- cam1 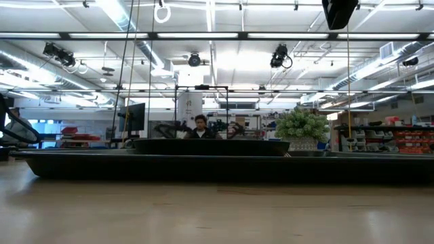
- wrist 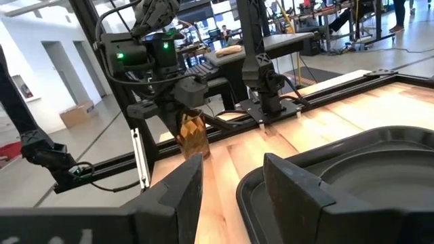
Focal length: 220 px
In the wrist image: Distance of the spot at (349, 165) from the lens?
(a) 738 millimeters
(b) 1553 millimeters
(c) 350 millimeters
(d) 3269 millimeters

(c) 350 millimeters

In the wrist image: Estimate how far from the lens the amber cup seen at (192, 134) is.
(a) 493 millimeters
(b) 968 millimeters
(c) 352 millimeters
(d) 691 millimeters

(a) 493 millimeters

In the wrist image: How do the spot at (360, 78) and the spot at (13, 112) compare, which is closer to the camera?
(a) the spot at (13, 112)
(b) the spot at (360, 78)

(a) the spot at (13, 112)

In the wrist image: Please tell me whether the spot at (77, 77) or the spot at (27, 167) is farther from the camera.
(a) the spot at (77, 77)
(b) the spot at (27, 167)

(a) the spot at (77, 77)

